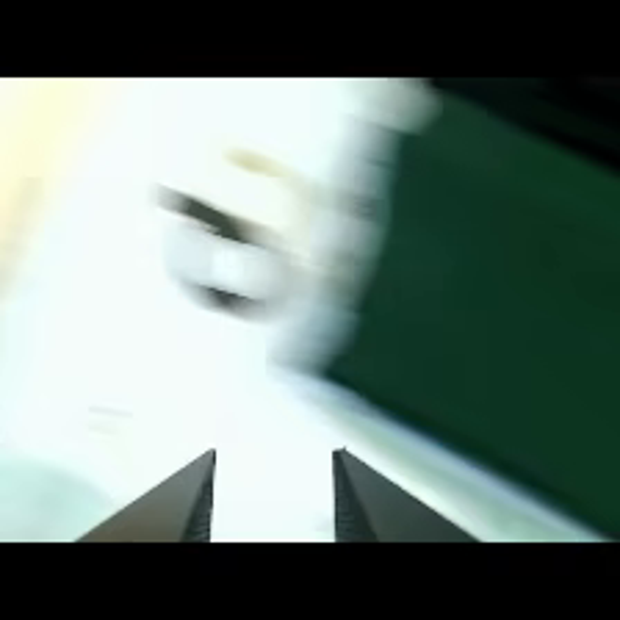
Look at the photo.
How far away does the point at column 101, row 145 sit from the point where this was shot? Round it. The depth is 19 in.
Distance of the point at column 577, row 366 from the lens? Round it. Roughly 15 in from the viewpoint.
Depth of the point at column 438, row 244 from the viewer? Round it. I'd say 16 in.
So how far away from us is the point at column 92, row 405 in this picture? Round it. Its depth is about 16 in.
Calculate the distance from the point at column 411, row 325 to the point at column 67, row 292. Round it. Best guess: 9 in.
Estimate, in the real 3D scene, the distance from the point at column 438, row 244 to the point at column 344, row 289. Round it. ~3 in
